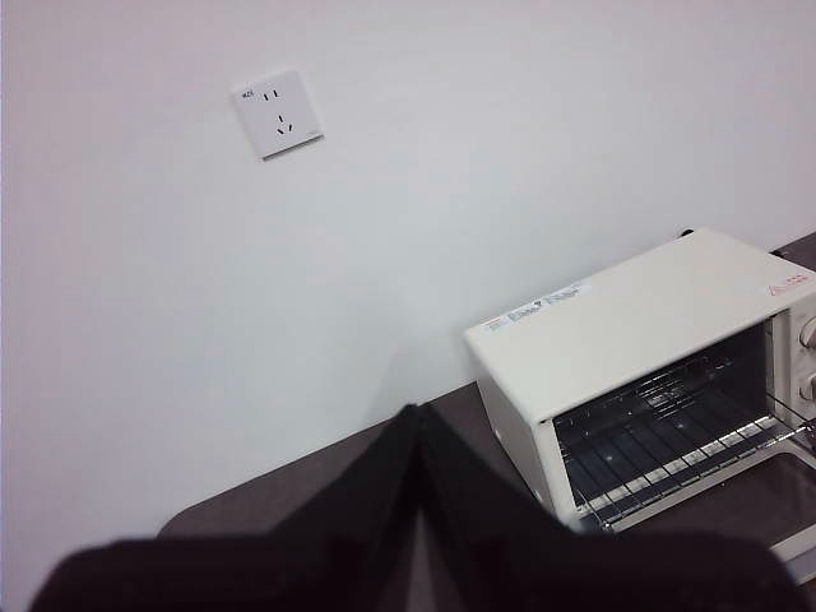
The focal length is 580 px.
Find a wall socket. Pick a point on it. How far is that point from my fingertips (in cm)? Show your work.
Where the fingertips would meet: pixel (422, 446), depth ≈ 12.3 cm
Wall socket: pixel (277, 114), depth ≈ 74.3 cm
Ahead = object depth − fingertip depth = 74.3 − 12.3 = 62.0 cm
Right of the fingertips ≈ -18.1 cm
Down from the fingertips ≈ -27.7 cm
Total distance = √(ahead² + right² + down²) = √(62.0² + (-18.1)² + (-27.7)²) = 70.3 cm
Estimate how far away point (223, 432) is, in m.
0.90
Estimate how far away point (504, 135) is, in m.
0.83
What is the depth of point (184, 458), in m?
0.90
